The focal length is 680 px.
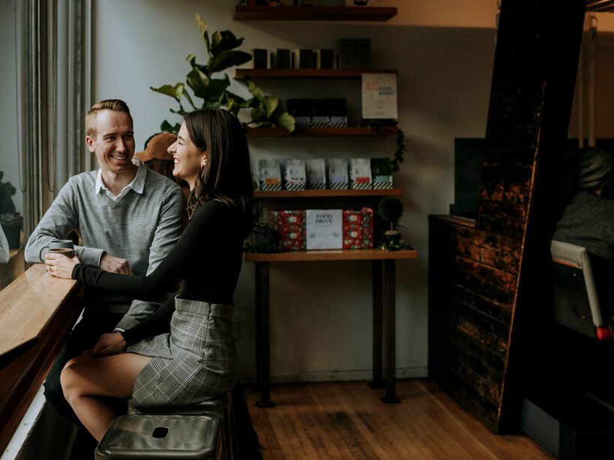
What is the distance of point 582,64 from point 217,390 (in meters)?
3.76

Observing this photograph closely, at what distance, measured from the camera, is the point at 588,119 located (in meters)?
4.63

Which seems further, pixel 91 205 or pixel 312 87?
pixel 312 87

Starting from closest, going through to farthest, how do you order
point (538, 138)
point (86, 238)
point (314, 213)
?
point (86, 238) → point (538, 138) → point (314, 213)

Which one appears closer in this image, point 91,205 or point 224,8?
point 91,205

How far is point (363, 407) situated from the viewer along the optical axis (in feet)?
13.1

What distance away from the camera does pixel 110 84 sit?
13.9 ft

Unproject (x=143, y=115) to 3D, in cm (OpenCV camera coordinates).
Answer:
(-102, -72, 429)

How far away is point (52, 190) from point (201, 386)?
201 cm

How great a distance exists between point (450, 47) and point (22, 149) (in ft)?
9.16

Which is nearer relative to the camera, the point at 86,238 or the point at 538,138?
the point at 86,238

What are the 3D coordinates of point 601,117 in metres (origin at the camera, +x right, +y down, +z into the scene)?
(2.05, -0.78, 4.65)

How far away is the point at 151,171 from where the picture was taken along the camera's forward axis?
2.73 meters

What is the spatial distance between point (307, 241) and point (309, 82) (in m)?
1.05

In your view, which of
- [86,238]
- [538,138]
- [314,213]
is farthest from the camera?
[314,213]

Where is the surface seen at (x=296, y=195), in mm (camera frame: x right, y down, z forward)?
(-64, -211, 4188)

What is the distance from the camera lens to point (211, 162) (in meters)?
2.14

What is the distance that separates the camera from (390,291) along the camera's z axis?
405 centimetres

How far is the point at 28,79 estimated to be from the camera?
126 inches

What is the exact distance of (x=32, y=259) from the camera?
247 centimetres

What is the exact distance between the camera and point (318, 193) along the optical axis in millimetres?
4234

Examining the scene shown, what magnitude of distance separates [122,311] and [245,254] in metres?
1.39

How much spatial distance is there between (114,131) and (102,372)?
0.96 metres
